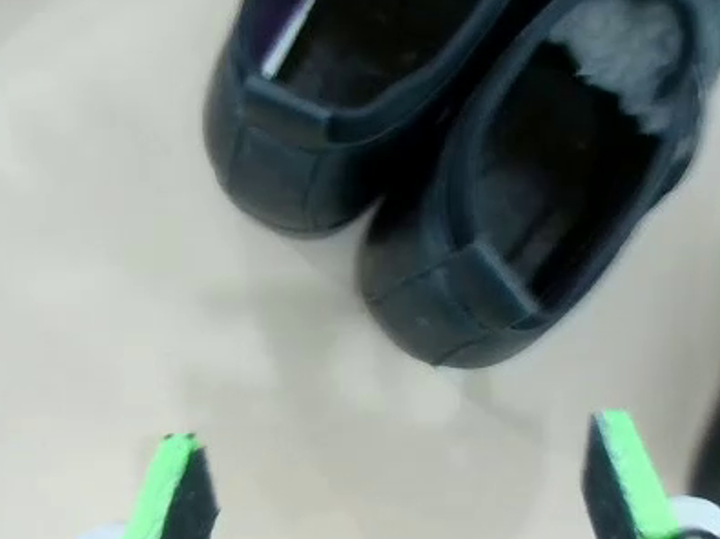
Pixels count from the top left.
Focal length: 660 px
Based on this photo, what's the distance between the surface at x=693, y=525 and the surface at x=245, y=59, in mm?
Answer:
I'd say 147 millimeters.
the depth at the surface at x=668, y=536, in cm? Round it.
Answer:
Around 9 centimeters.
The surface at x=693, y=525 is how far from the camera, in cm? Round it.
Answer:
Roughly 9 centimeters.
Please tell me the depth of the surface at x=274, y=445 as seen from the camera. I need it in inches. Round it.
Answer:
10 inches.
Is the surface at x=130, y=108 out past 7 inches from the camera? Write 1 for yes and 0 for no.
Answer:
1
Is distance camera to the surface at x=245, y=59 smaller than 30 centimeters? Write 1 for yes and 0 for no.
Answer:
1
